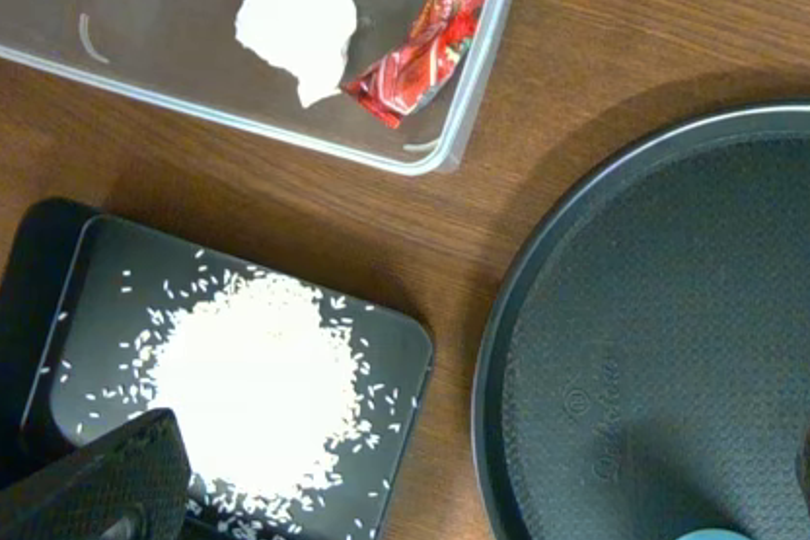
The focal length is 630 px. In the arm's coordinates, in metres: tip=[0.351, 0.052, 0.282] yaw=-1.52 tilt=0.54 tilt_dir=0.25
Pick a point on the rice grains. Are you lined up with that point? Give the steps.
Rice grains: at (254, 381)
Where the gripper would land: (553, 309)
Gap right in the picture ≈ -0.189 m
Gap up in the picture ≈ -0.048 m
Picture right, in the arm's axes = (cos(yaw), sin(yaw)) = (cos(-1.52), sin(-1.52)) = (0.051, -0.999)
Picture up, in the arm's axes = (-sin(yaw), cos(yaw)) = (0.999, 0.051)
Move = gap right · picture right + gap up · picture up = -0.189 · (0.051, -0.999) + (-0.048) · (0.999, 0.051) = (-0.058, 0.186) m
Goal = tip + move = (0.351, 0.052) + (-0.058, 0.186) = (0.293, 0.238) m
Length of the move = √((-0.058)² + 0.186²) = 0.195 m
Lined up (within 0.02 m)? 0.195 ≥ 0.02, so no
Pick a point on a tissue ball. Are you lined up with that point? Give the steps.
Tissue ball: at (296, 14)
Where the gripper would land: (553, 309)
Gap right in the picture ≈ -0.156 m
Gap up in the picture ≈ 0.178 m
Picture right, in the arm's axes = (cos(yaw), sin(yaw)) = (cos(-1.52), sin(-1.52)) = (0.051, -0.999)
Picture up, in the arm's axes = (-sin(yaw), cos(yaw)) = (0.999, 0.051)
Move = gap right · picture right + gap up · picture up = -0.156 · (0.051, -0.999) + 0.178 · (0.999, 0.051) = (0.170, 0.165) m
Goal = tip + move = (0.351, 0.052) + (0.170, 0.165) = (0.521, 0.217) m
Length of the move = √(0.170² + 0.165²) = 0.237 m
Lined up (within 0.02 m)? 0.237 ≥ 0.02, so no
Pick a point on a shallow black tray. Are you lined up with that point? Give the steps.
Shallow black tray: at (41, 285)
Where the gripper would land: (553, 309)
Gap right in the picture ≈ -0.331 m
Gap up in the picture ≈ 0.010 m
Picture right, in the arm's axes = (cos(yaw), sin(yaw)) = (cos(-1.52), sin(-1.52)) = (0.051, -0.999)
Picture up, in the arm's axes = (-sin(yaw), cos(yaw)) = (0.999, 0.051)
Move = gap right · picture right + gap up · picture up = -0.331 · (0.051, -0.999) + 0.010 · (0.999, 0.051) = (-0.007, 0.331) m
Goal = tip + move = (0.351, 0.052) + (-0.007, 0.331) = (0.344, 0.383) m
Length of the move = √((-0.007)² + 0.331²) = 0.331 m
Lined up (within 0.02 m)? 0.331 ≥ 0.02, so no
